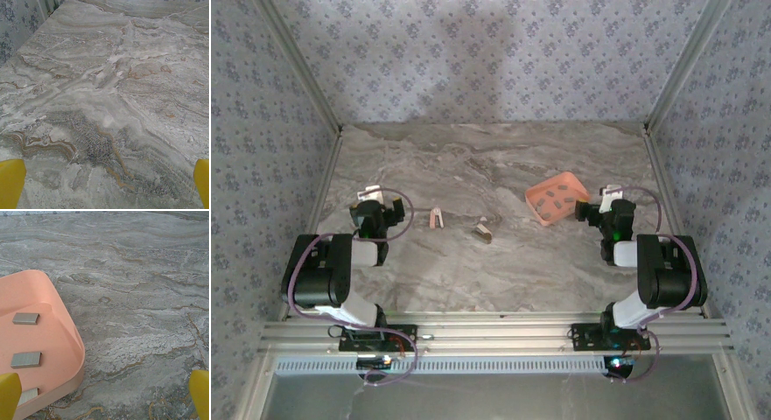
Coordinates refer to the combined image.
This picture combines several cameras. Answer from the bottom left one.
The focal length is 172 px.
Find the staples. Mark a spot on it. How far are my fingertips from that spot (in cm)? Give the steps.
Where the fingertips would meet: at (104, 379), depth ≈ 9.3 cm
Staples: at (26, 360), depth ≈ 15.7 cm
Forward = object depth - fingertip depth = 15.7 - 9.3 = 6.4 cm
Right of the fingertips ≈ -7.2 cm
Down from the fingertips ≈ 0.6 cm
Distance = sqrt(forward^2 + right^2 + down^2) = sqrt(6.4^2 + (-7.2)^2 + 0.6^2) = 9.7 cm
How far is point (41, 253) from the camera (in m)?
0.281
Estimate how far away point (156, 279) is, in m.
0.231
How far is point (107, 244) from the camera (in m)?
0.292
